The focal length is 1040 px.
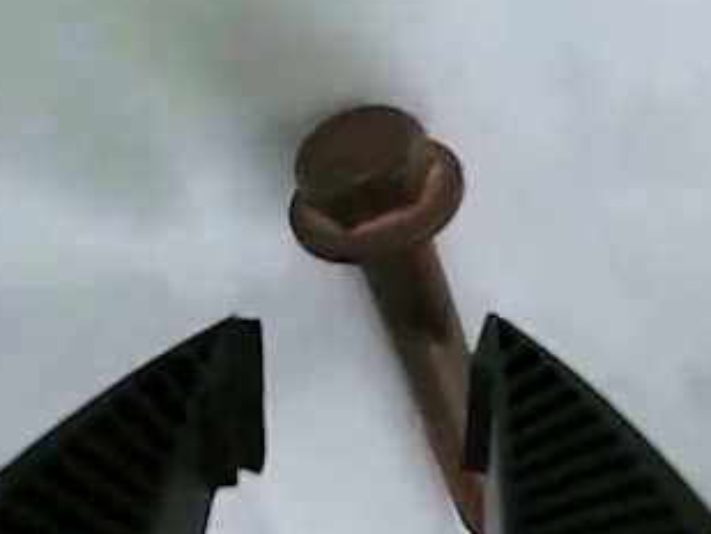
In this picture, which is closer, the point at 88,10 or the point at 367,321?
the point at 88,10

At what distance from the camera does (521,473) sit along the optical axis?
10.2 centimetres

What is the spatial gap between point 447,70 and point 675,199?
0.116ft

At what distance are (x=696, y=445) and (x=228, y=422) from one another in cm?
7.9

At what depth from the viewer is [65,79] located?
126mm

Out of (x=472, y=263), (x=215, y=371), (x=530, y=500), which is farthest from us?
(x=472, y=263)

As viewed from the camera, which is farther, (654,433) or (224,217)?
(654,433)

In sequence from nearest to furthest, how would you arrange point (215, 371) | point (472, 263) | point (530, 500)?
point (530, 500) → point (215, 371) → point (472, 263)

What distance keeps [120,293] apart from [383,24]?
0.05m

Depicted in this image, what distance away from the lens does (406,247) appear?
0.412ft

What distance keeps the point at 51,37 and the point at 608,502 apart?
3.19 inches

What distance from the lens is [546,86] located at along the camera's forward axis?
127 mm

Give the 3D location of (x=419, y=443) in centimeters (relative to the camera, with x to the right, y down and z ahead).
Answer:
(1.0, 2.7, 16.1)

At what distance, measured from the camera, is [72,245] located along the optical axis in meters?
0.14

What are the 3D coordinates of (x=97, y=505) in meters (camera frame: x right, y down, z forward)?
(-0.024, 0.022, 0.099)

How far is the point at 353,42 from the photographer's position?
4.85 inches

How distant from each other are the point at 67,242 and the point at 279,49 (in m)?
0.04

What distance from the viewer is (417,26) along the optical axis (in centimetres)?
12.2

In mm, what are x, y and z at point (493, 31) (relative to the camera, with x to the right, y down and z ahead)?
(16, -28, 122)

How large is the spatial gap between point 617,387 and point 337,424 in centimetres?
4.2

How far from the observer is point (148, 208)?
0.14 m

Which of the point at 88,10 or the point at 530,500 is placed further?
the point at 88,10

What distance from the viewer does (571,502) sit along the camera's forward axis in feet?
0.32
